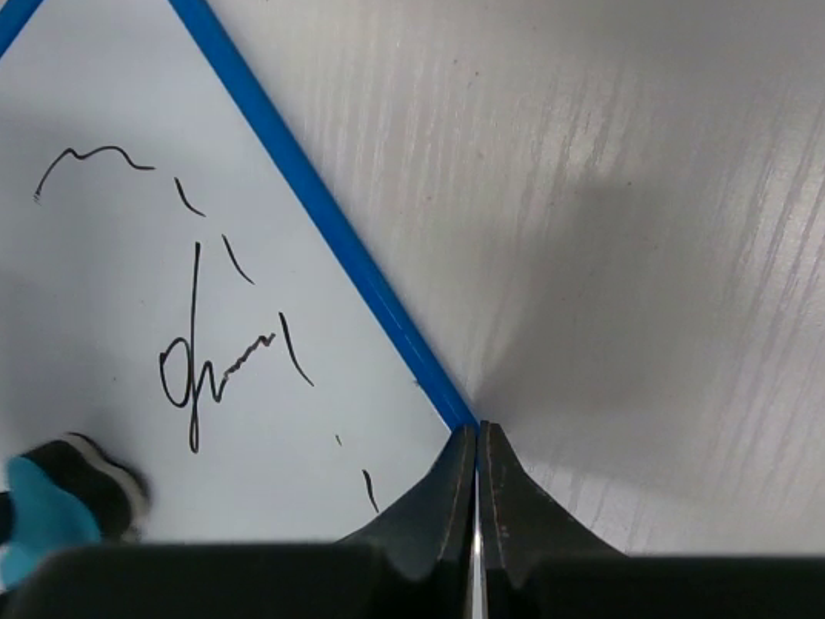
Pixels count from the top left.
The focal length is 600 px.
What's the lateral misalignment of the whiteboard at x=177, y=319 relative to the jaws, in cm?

8.3 cm to the left

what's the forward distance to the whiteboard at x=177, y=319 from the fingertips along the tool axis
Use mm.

34 mm

